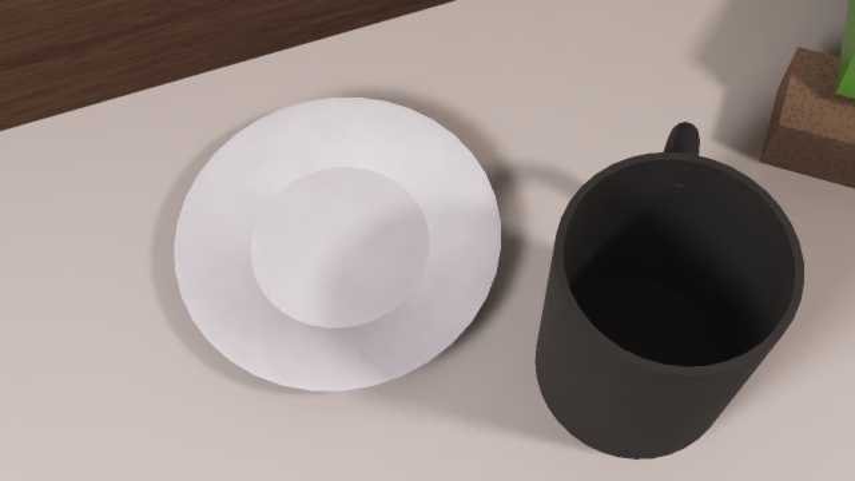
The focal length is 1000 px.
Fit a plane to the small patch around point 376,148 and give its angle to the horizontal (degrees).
26 degrees
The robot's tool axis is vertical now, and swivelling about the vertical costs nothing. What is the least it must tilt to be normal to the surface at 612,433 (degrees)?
90 degrees
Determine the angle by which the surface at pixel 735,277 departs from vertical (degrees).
0 degrees
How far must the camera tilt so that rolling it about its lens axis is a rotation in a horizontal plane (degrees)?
26 degrees
